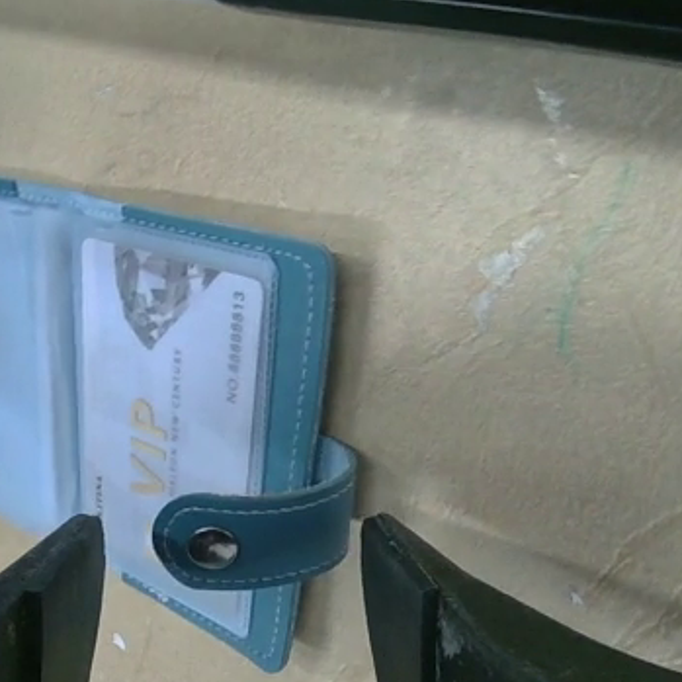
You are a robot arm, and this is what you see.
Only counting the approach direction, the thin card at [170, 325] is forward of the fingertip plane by 2in.
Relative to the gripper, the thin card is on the left.
